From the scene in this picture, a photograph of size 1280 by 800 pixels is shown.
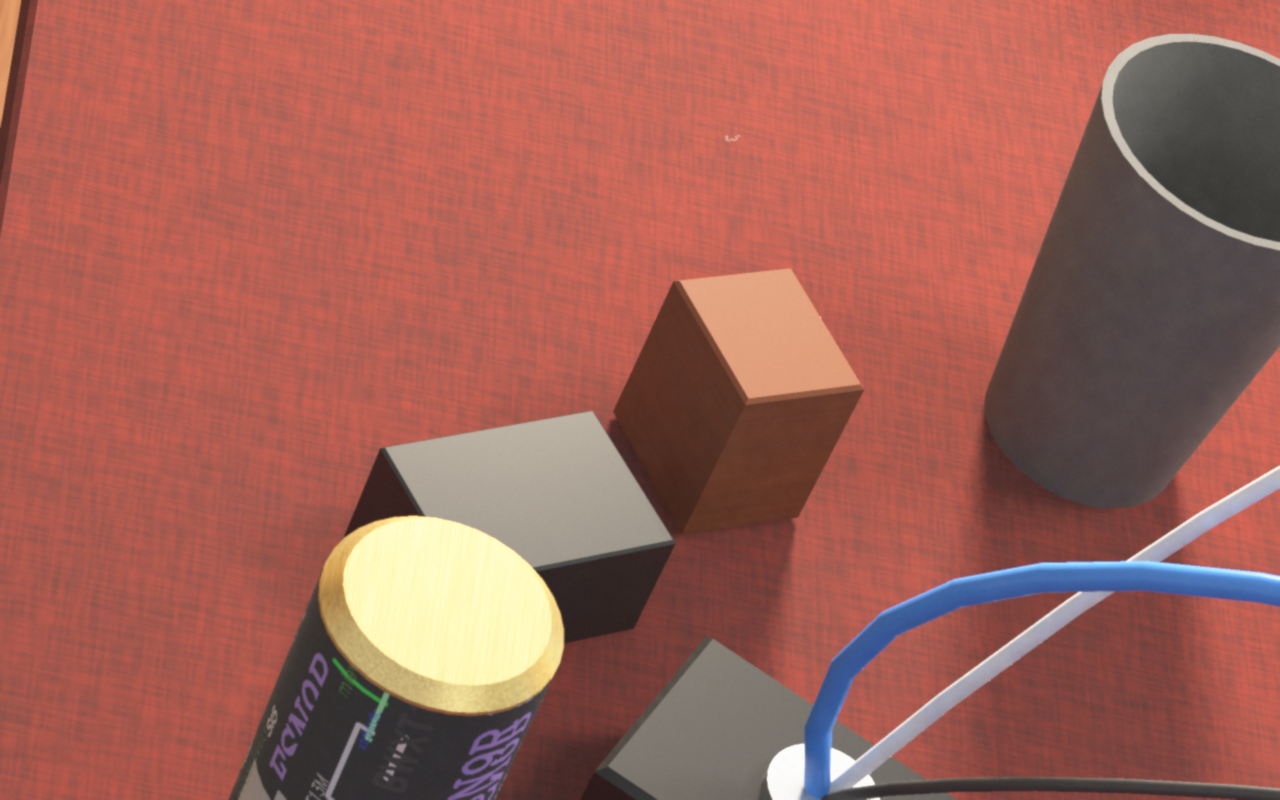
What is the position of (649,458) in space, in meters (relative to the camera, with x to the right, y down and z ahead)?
(0.002, 0.015, 1.121)

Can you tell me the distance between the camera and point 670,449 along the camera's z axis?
1.112 metres

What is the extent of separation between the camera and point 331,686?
87.6 cm

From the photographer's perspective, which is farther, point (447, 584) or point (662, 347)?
point (662, 347)

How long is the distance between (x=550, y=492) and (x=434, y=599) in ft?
0.584

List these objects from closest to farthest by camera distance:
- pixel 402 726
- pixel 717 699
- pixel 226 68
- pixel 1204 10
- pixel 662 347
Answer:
1. pixel 402 726
2. pixel 717 699
3. pixel 662 347
4. pixel 226 68
5. pixel 1204 10

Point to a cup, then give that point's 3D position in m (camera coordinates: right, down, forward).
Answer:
(1149, 275), at (0.132, -0.032, 1.105)

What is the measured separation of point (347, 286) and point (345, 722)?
278mm

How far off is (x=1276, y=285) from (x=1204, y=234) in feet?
0.089

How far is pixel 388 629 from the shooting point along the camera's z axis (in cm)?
87.2

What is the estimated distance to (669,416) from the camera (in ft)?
3.643

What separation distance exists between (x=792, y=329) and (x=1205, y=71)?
0.461 feet

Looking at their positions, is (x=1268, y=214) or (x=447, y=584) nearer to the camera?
(x=447, y=584)

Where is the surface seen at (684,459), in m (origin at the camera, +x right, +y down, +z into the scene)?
(0.012, 0.015, 1.106)

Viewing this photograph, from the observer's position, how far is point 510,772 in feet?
3.403

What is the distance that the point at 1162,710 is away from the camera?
1.126 meters

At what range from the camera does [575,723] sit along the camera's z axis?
3.462 ft

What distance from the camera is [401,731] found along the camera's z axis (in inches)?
34.34
